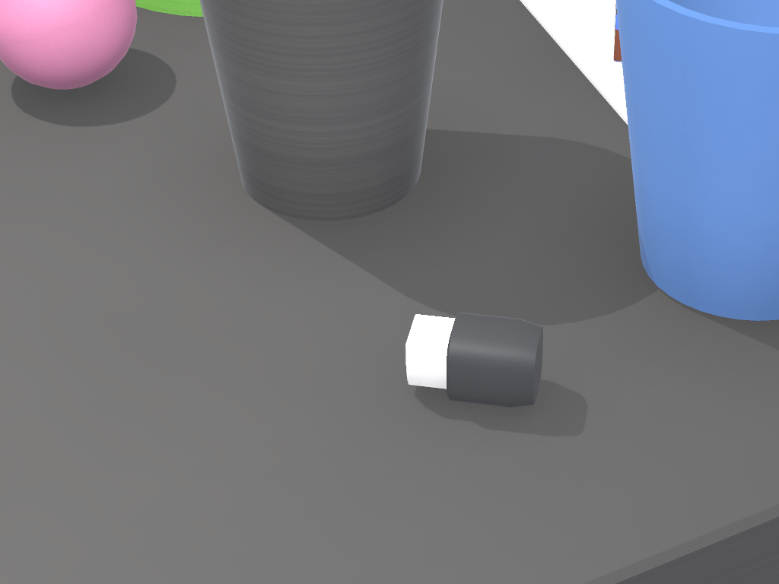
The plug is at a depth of 478 millimetres.
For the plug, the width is 23 millimetres.
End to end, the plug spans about 35 millimetres.
